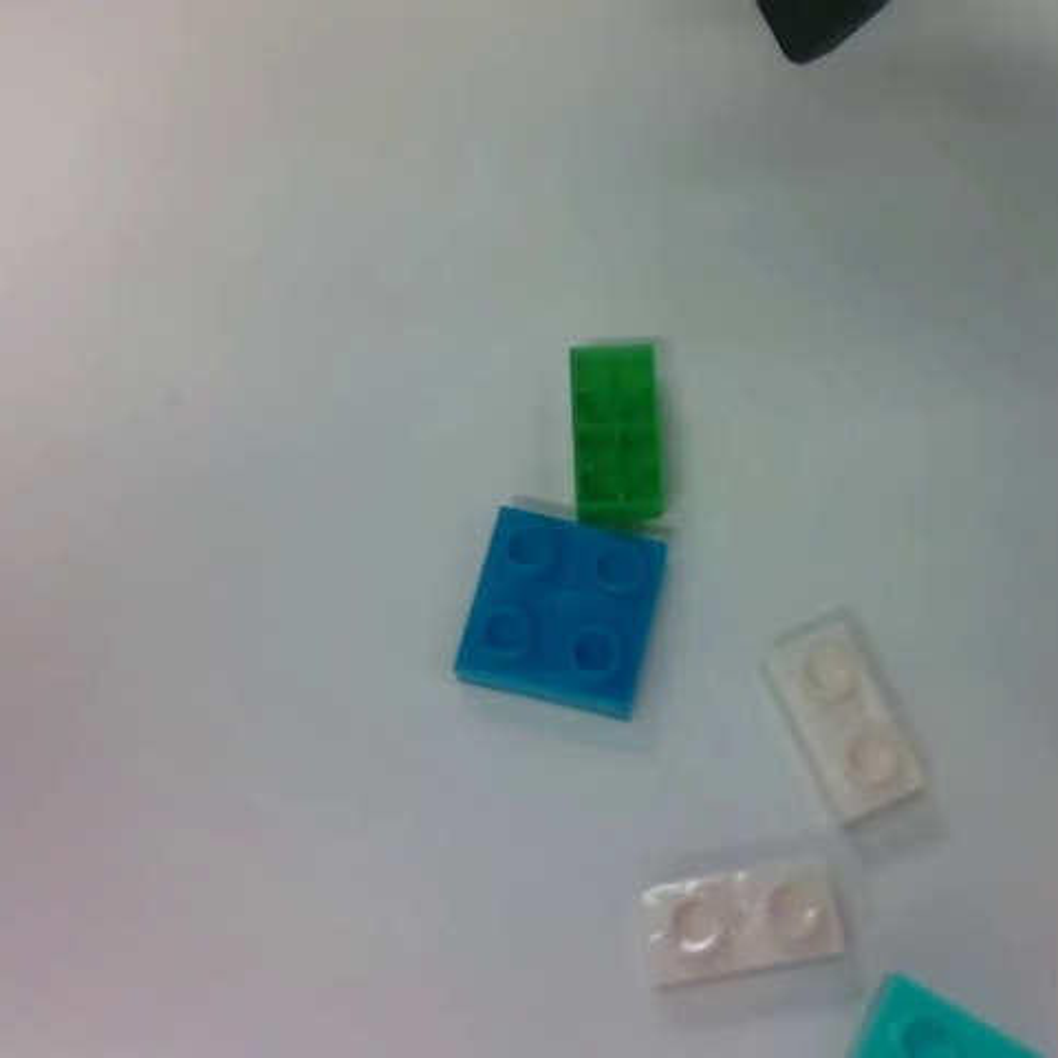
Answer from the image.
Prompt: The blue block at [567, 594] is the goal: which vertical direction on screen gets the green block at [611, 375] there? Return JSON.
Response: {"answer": "down"}

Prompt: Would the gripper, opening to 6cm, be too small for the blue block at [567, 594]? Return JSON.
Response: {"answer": false}

